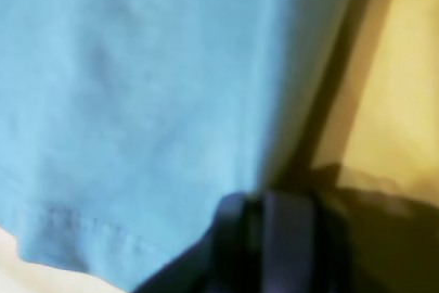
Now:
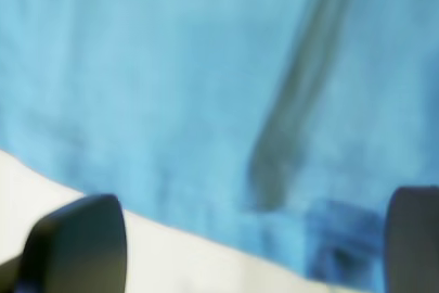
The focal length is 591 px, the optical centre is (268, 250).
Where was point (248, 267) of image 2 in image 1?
hidden
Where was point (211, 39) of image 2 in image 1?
out of view
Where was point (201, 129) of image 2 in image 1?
out of view
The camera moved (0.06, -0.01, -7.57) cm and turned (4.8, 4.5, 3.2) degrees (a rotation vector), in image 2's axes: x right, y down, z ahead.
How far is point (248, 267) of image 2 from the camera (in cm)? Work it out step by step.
Match in image 1: hidden, so can't triangulate
Depth by eye ≈ 20.5 cm
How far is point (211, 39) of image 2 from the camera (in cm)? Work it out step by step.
Match in image 1: out of view, so can't triangulate
Depth by eye ≈ 19.1 cm
